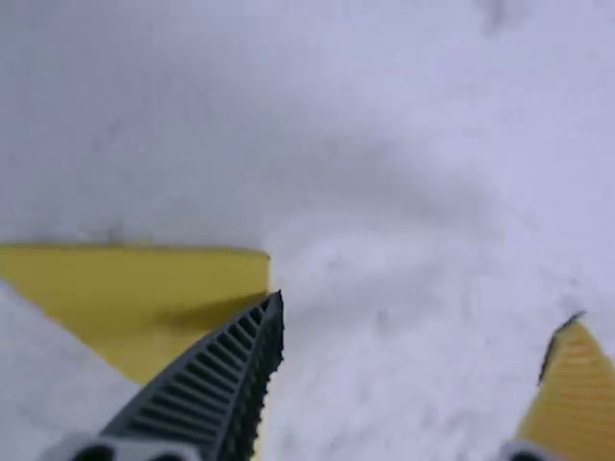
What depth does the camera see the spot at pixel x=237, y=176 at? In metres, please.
0.123
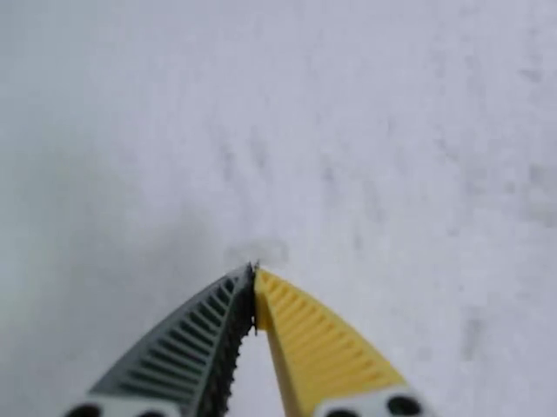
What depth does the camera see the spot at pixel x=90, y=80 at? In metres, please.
0.202
